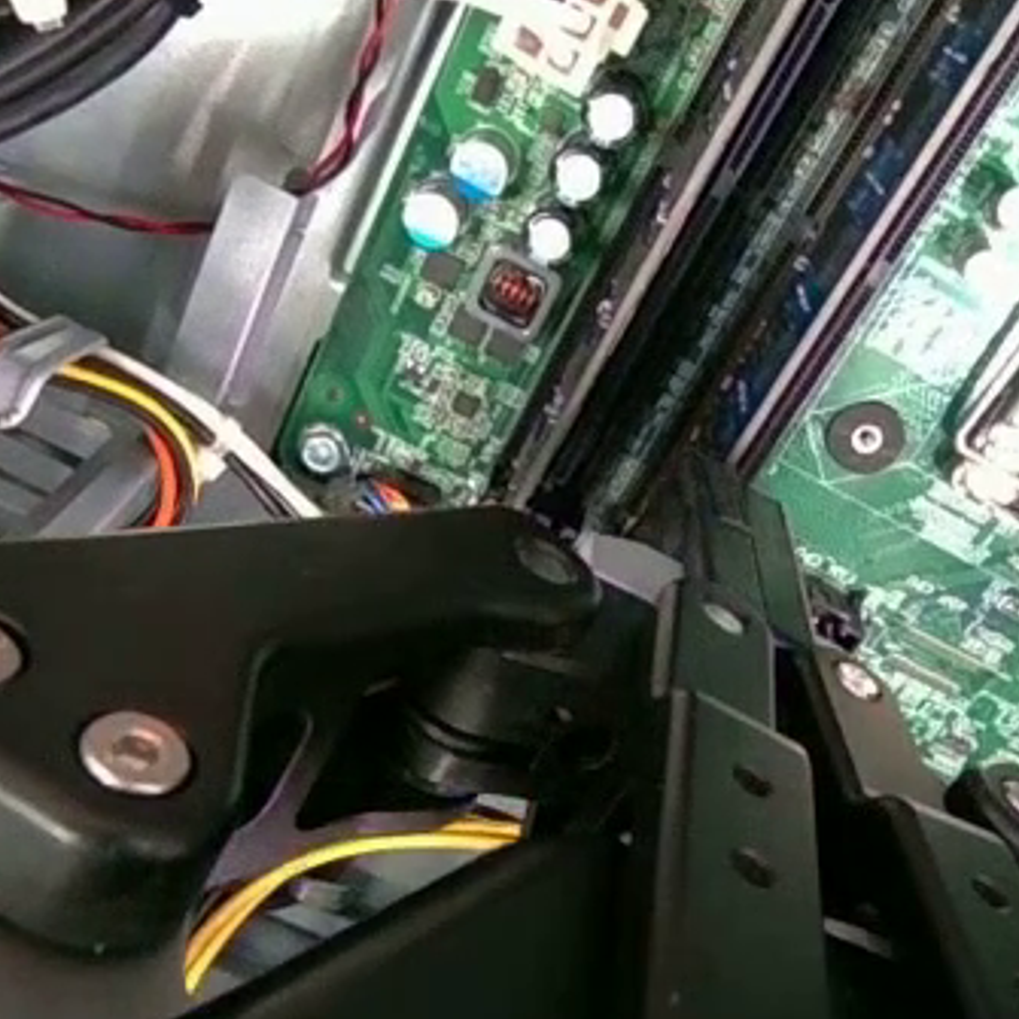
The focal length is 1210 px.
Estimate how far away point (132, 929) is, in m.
0.073
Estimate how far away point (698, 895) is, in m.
0.079
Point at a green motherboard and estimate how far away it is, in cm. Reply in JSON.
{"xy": [424, 378], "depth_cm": 18.6}
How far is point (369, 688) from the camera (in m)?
0.105
